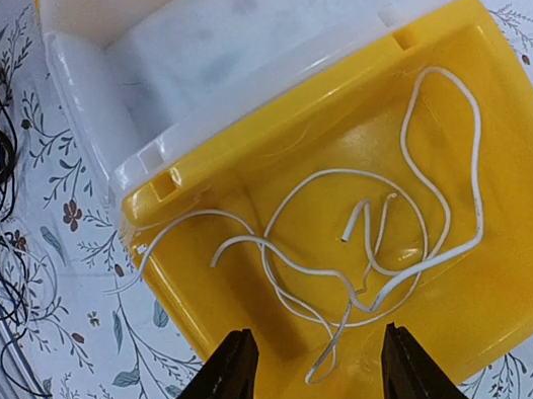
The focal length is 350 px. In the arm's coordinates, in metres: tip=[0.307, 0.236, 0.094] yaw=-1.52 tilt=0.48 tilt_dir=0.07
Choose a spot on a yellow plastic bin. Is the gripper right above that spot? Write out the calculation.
Yellow plastic bin: pixel (476, 306)
Where the gripper would land: (317, 278)
Error right in the picture ≈ 0.067 m
Error up in the picture ≈ -0.006 m
Picture right, in the arm's axes = (cos(yaw), sin(yaw)) = (cos(-1.52), sin(-1.52)) = (0.051, -0.999)
Picture up, in the arm's axes = (-sin(yaw), cos(yaw)) = (0.999, 0.051)
Move = error right × picture right + error up × picture up = 0.067 × (0.051, -0.999) + (-0.006) × (0.999, 0.051) = (-0.003, -0.067) m
New position = tip + move = (0.307, 0.236) + (-0.003, -0.067) = (0.304, 0.169) m
Length of the move = √((-0.003)² + (-0.067)²) = 0.067 m
Lined up (within 0.02 m)? 0.067 ≥ 0.02, so no
